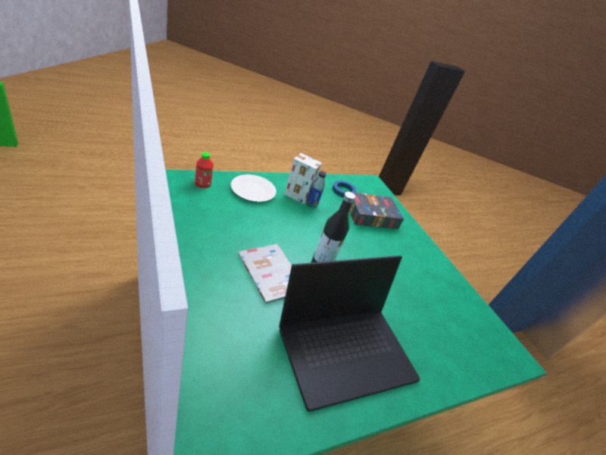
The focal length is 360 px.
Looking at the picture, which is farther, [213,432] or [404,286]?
[404,286]

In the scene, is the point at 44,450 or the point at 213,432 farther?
the point at 44,450

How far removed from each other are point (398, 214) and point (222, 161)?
5.587ft

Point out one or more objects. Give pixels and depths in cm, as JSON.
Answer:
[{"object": "box", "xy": [302, 177], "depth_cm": 145.1}, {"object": "bottle", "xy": [334, 232], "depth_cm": 111.4}, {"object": "plate", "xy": [253, 187], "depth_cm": 150.1}]

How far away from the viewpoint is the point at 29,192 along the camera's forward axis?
2032 millimetres

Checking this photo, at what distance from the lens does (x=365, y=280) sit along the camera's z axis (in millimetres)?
1035

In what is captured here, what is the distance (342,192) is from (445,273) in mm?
546

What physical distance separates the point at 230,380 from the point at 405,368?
480 millimetres

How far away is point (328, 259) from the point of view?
1.18 meters

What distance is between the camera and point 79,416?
4.185ft

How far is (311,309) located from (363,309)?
183mm

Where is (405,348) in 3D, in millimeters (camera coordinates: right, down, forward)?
(304, 358, 1073)

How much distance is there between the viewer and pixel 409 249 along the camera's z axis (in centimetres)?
146.2

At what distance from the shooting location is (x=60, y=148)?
94.72 inches

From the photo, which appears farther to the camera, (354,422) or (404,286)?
(404,286)

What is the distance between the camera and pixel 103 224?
199.3 cm

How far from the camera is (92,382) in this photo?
4.496 feet

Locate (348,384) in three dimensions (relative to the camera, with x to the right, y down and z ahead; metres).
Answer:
(0.115, 0.399, 0.924)
